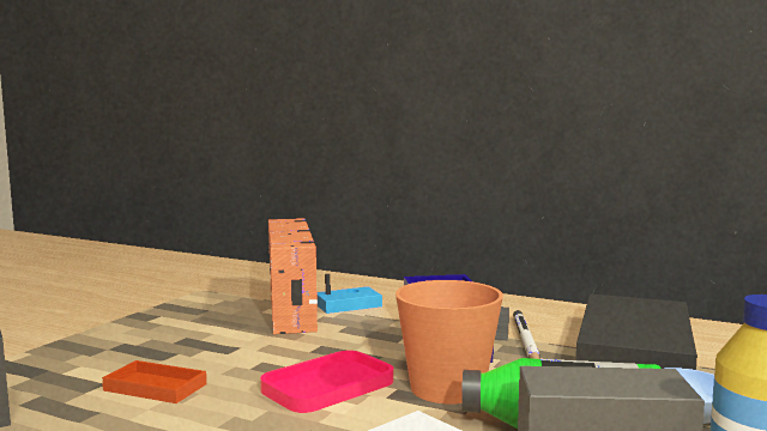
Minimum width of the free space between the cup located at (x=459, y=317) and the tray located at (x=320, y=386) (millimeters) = 14
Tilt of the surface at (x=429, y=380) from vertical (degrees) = 9
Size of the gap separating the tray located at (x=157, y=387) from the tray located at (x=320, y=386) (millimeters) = 48
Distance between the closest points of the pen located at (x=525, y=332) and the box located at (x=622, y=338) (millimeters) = 31
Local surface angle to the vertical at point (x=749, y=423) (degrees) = 0
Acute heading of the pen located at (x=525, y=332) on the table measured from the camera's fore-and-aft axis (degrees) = 4
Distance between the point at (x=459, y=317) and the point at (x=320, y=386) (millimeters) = 135
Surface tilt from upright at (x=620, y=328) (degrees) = 90
